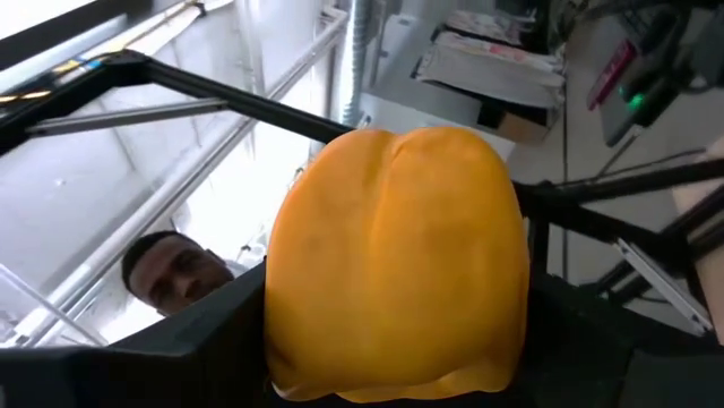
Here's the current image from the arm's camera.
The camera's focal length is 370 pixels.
1. Check whether the yellow pepper sits less than 5 centimetres away from the jaw tips.
yep
